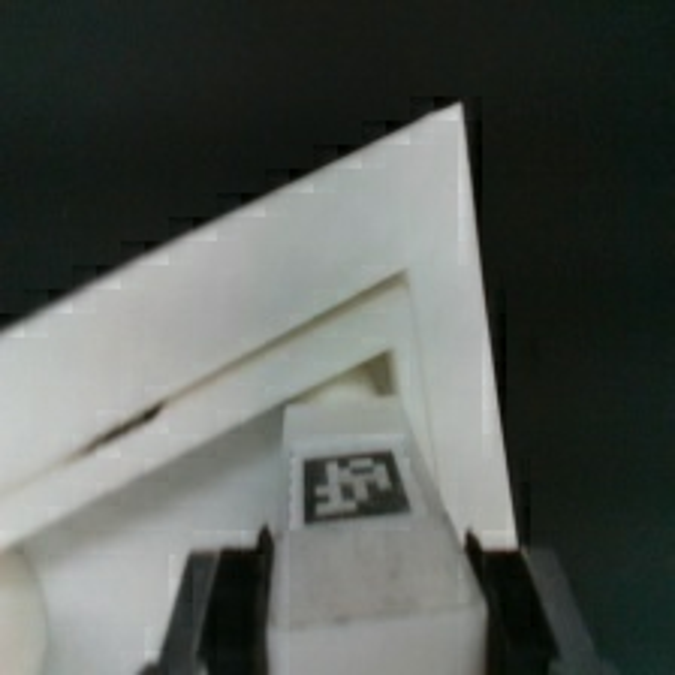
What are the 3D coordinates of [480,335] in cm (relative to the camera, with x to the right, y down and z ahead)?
(4.1, 0.1, 14.0)

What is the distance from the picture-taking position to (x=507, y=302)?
6.65 inches

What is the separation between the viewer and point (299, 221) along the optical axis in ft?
0.43

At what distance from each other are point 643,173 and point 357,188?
111mm

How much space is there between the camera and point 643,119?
0.17m

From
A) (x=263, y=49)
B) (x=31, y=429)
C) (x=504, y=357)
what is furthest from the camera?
(x=504, y=357)

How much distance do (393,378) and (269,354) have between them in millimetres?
36

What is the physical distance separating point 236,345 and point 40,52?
79 mm

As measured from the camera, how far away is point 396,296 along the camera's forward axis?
0.446ft

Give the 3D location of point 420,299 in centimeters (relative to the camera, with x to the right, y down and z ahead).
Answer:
(2.2, -0.5, 13.7)

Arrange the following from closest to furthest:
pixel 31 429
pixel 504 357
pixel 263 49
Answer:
pixel 31 429, pixel 263 49, pixel 504 357

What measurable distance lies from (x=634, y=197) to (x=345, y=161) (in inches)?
4.37

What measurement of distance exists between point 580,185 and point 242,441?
12.8 cm

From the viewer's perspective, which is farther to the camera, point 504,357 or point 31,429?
point 504,357

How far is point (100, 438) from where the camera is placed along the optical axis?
0.13 meters

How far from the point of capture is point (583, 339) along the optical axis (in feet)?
0.57

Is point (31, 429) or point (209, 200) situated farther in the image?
point (209, 200)

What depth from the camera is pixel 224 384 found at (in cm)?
13.3

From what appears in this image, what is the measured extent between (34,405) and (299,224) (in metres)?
0.08

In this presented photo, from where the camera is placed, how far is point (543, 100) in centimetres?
16.3

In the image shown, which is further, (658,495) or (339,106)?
(658,495)

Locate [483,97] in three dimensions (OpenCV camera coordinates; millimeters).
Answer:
(48, -44, 160)

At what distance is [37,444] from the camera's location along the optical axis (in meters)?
0.13
